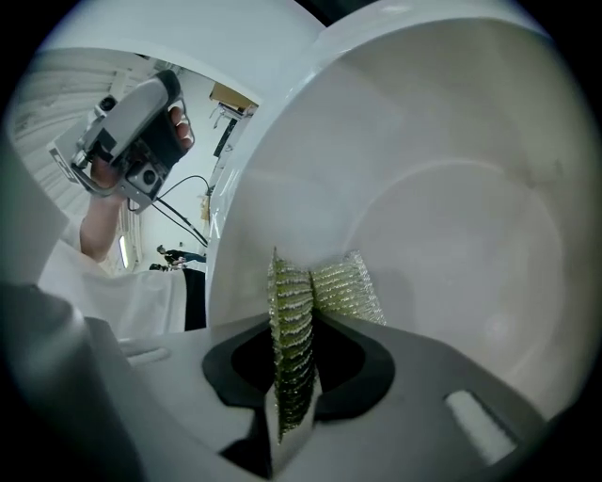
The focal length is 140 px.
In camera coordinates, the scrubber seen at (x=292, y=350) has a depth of 7.4 cm.
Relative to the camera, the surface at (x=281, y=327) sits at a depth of 7.7 cm.
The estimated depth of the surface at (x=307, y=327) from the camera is 8.6 cm.
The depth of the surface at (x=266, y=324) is 7.7 cm.
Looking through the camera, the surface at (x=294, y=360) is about 7.3 cm away.
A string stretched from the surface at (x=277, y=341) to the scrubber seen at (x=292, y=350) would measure 1.1 cm.
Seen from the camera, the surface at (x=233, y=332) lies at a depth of 6.4 cm.
